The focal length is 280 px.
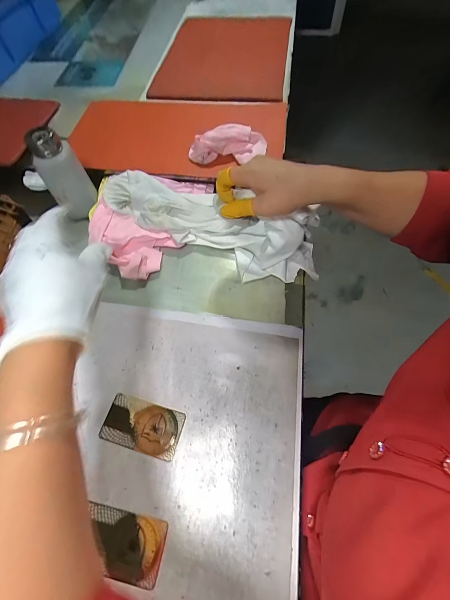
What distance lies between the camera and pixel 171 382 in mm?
327

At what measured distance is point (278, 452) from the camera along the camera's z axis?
11.33 inches

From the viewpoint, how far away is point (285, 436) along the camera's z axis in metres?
0.294

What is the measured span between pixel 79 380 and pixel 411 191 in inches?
17.32

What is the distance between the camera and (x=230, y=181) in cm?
31.3

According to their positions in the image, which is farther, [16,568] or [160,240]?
[160,240]

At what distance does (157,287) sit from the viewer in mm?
396

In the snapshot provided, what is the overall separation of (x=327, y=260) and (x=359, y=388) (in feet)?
1.799

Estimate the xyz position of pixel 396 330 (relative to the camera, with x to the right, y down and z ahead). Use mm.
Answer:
(721, 130, 1162)

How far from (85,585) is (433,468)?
19.1 centimetres

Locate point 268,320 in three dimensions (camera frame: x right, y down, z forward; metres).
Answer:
(0.058, 0.028, 0.372)

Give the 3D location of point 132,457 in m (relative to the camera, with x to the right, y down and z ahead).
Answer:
(-0.098, 0.166, 0.291)

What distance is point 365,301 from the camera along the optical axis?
1.166m

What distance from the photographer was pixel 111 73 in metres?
0.661

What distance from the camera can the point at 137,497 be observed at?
0.896 ft

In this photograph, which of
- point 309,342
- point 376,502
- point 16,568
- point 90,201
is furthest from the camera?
point 309,342

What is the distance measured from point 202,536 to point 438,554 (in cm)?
20.6

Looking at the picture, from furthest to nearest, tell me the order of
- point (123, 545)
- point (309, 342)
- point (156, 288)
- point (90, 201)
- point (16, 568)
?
point (309, 342) → point (90, 201) → point (156, 288) → point (123, 545) → point (16, 568)

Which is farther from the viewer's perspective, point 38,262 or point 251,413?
point 251,413

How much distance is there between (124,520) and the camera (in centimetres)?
26.7

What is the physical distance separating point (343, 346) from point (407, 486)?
43.65 inches

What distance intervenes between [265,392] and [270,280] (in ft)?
0.508

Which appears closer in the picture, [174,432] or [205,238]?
[174,432]
